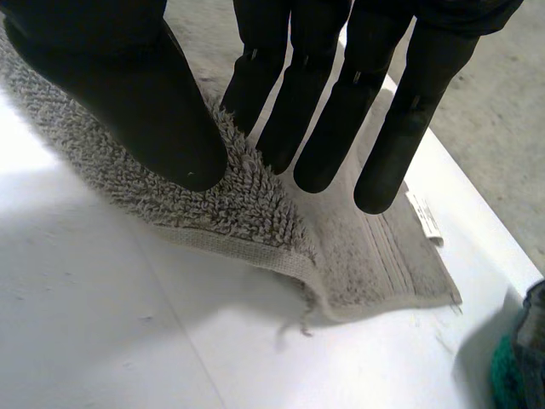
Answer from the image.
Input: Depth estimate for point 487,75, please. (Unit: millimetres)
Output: 485 mm.
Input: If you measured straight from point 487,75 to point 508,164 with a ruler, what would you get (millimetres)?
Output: 134 mm.
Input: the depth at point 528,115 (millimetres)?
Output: 464 mm.
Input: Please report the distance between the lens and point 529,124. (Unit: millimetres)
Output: 465 mm.
